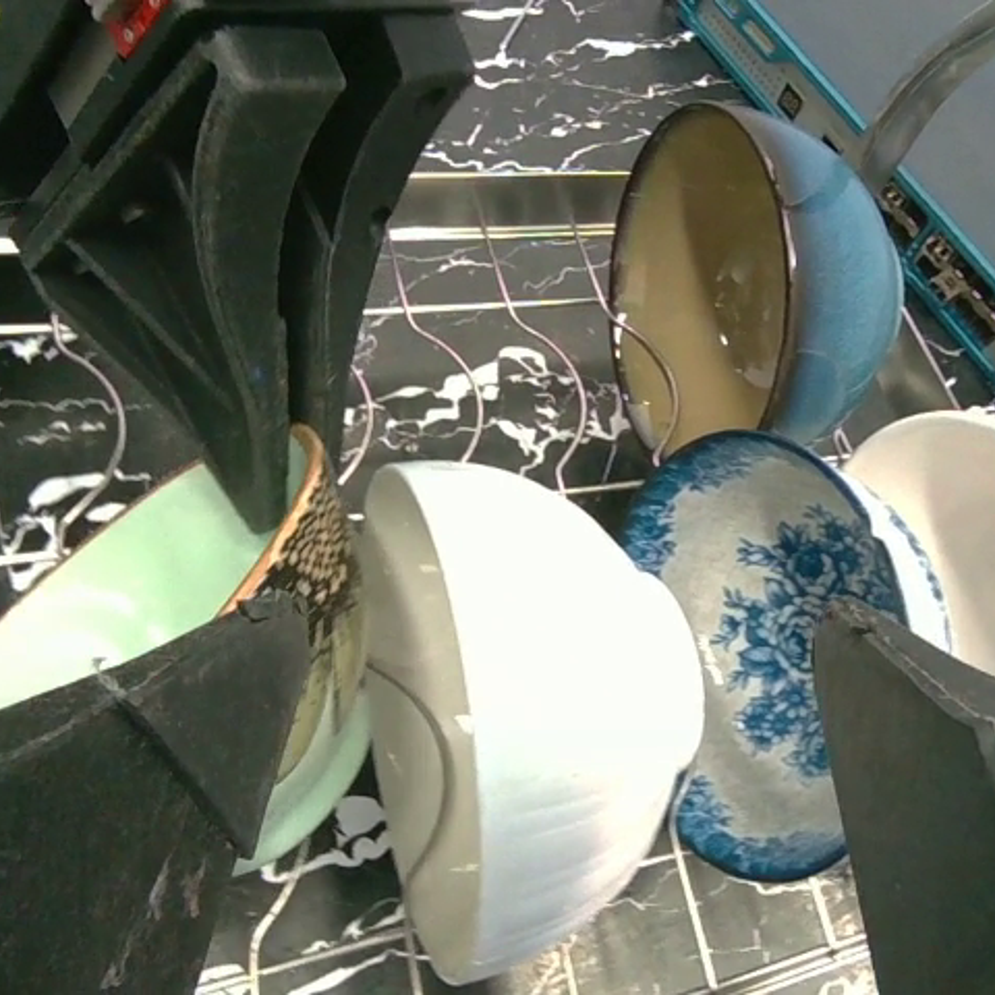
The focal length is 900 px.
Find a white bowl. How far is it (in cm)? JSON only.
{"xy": [537, 695], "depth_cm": 17.3}
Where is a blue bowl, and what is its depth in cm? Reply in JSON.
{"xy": [757, 285], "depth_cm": 33.7}
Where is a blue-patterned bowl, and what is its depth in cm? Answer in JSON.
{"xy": [751, 529], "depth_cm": 28.9}
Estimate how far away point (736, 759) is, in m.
0.281
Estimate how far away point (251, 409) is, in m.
0.200
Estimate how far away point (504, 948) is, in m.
0.188
